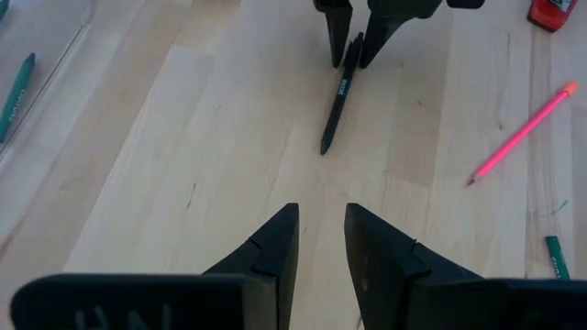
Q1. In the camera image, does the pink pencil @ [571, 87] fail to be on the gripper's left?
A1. yes

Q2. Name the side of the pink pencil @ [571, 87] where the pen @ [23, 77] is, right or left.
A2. left

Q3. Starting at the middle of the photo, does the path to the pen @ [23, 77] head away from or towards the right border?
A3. away from

